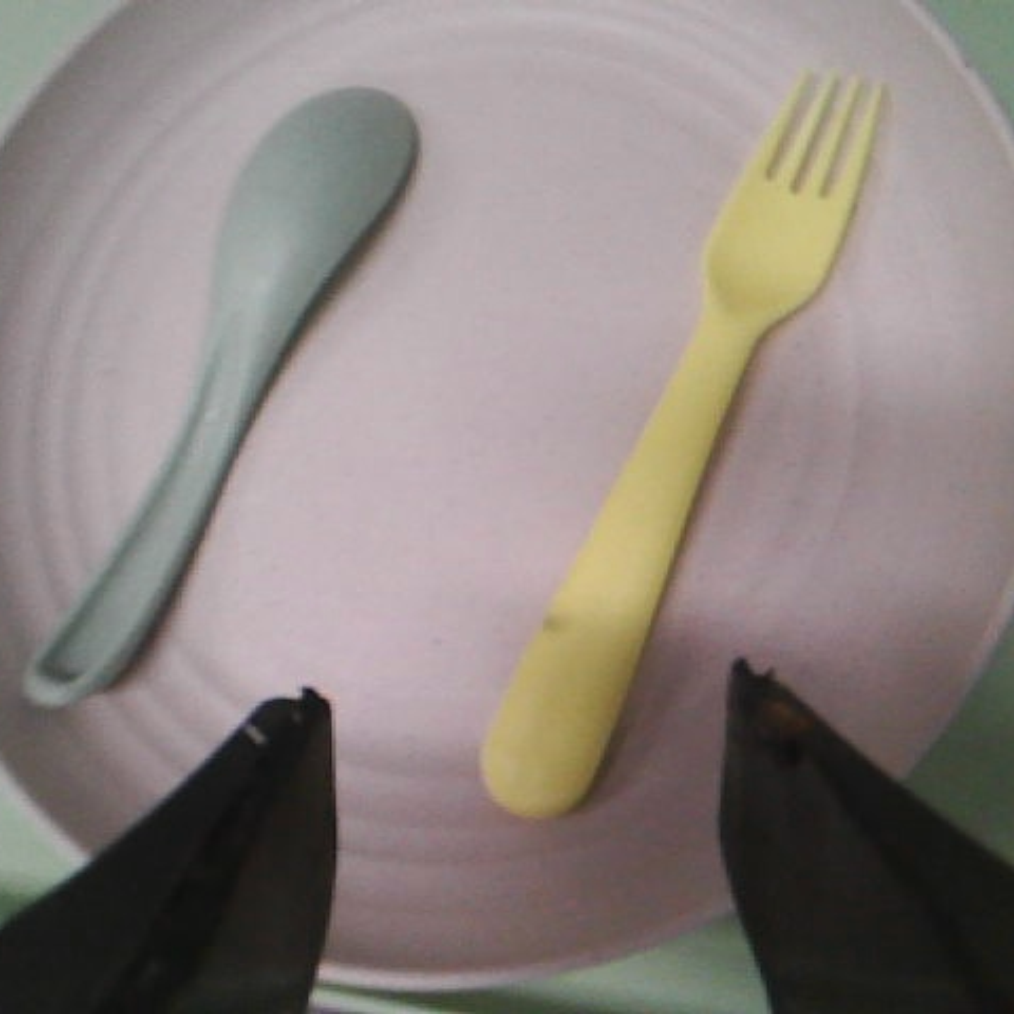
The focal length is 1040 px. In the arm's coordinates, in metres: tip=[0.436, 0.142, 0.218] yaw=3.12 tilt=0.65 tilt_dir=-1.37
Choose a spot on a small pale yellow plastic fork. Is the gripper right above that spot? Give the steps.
Small pale yellow plastic fork: pixel (778, 231)
Going straight down, the gripper lands at: (604, 770)
Gap right in the image ~ 0.042 m
Gap up in the image ~ 0.107 m
Image right, in the arm's axes = (cos(yaw), sin(yaw)) = (cos(3.12), sin(3.12)) = (-1.000, 0.022)
Image up, in the arm's axes = (-sin(yaw), cos(yaw)) = (-0.022, -1.000)
Move = gap right * image right + gap up * image up = 0.042 * (-1.000, 0.022) + 0.107 * (-0.022, -1.000) = (-0.044, -0.106) m
Target = tip + move = (0.436, 0.142) + (-0.044, -0.106) = (0.392, 0.036) m
Distance to move = sqrt((-0.044)**2 + (-0.106)**2) = 0.115 m
Lined up (within 0.02 m)? 0.115 >= 0.02, so no
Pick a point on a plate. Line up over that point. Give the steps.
Plate: pixel (451, 421)
Going straight down, the gripper lands at: (604, 770)
Gap right in the image ~ -0.030 m
Gap up in the image ~ 0.072 m
Image right, in the arm's axes = (cos(yaw), sin(yaw)) = (cos(3.12), sin(3.12)) = (-1.000, 0.022)
Image up, in the arm's axes = (-sin(yaw), cos(yaw)) = (-0.022, -1.000)
Move = gap right * image right + gap up * image up = -0.030 * (-1.000, 0.022) + 0.072 * (-0.022, -1.000) = (0.028, -0.073) m
Target = tip + move = (0.436, 0.142) + (0.028, -0.073) = (0.464, 0.069) m
Distance to move = sqrt(0.028**2 + (-0.073)**2) = 0.078 m
Lined up before moving (within 0.02 m)? 0.078 >= 0.02, so no
